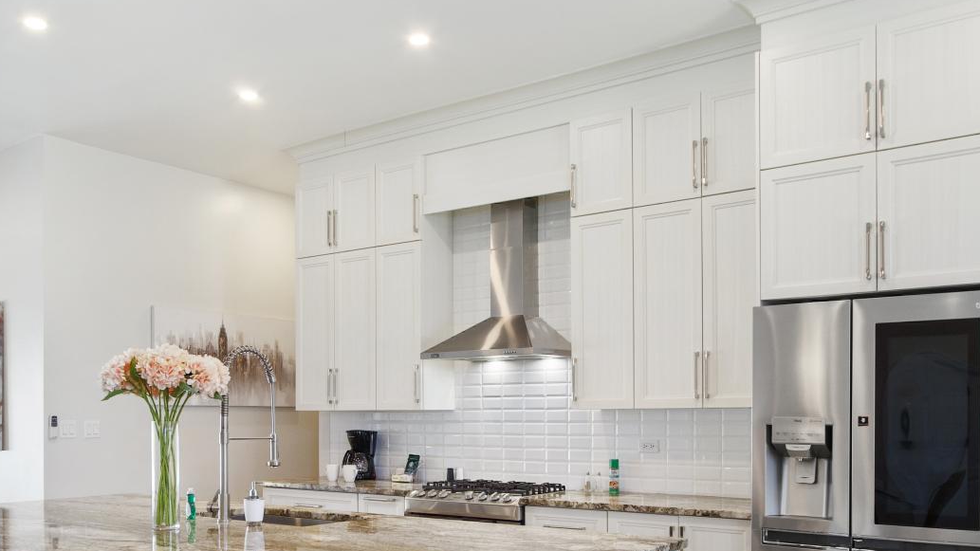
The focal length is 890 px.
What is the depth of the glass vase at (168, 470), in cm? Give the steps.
Edge pixels: (167, 424), (166, 529)
Physical span ≈ 36.9 cm
Span in the image = √((167 - 166)² + (529 - 424)²) = 105 px
Distance = focal length × physical span / span in the image = 890 × 36.9 / 105 = 312.8 cm
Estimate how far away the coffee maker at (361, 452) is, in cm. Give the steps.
Edge pixels: (359, 429), (359, 481)
Physical span ≈ 33.1 cm
Span in the image = 481 - 429 = 52 px
Distance = focal length × physical span / span in the image = 890 × 33.1 / 52 = 566.5 cm
